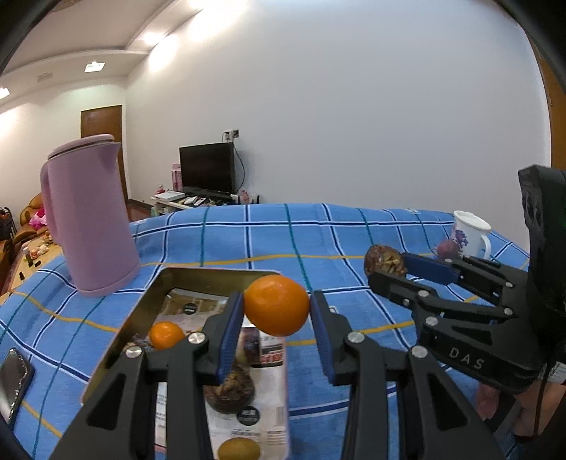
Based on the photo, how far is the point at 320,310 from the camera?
97 millimetres

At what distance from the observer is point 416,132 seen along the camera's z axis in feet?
3.123

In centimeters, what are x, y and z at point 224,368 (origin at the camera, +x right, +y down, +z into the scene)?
(-2.0, 4.7, 7.0)

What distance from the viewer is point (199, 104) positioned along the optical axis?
5.793 feet

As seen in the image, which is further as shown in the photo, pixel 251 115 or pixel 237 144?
pixel 237 144

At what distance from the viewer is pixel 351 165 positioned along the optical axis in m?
1.264

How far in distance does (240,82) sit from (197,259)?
177.5 cm

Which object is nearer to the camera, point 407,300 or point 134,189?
point 407,300

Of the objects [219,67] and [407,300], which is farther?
[219,67]

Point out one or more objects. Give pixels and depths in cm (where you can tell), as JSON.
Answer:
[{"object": "open metal tin", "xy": [148, 294], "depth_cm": 19.8}, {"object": "phone", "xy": [12, 378]}, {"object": "tall lilac jug", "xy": [88, 223]}, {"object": "yellowish fruit", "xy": [238, 448]}, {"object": "wrinkled brown fruit", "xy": [230, 387], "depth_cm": 12.7}]

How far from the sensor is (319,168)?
139.7 cm

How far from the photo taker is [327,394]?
14.6 cm

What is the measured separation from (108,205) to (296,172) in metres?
1.400

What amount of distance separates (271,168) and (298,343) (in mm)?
1556

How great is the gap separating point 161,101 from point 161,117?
0.239 metres

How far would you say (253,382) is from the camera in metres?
0.158

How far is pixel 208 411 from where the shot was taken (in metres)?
0.128

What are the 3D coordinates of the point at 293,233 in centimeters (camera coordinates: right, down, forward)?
(2.9, -1.6, 37.8)
